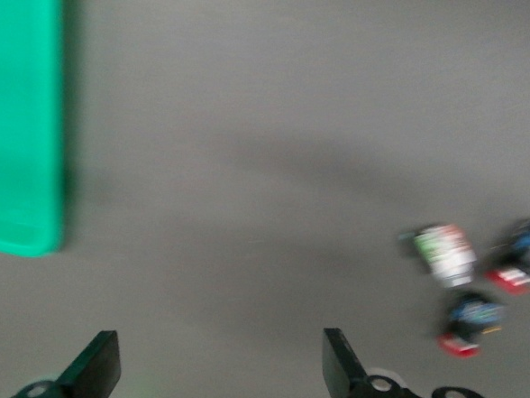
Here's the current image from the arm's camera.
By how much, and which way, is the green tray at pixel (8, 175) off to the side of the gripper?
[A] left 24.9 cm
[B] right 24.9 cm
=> A
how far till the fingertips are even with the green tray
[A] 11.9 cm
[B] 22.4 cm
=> B
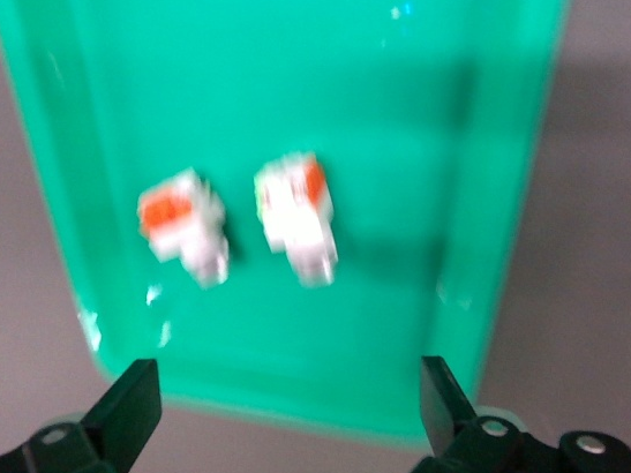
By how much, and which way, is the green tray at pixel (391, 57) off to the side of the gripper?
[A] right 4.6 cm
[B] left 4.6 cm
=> A
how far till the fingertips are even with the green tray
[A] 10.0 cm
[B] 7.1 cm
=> B
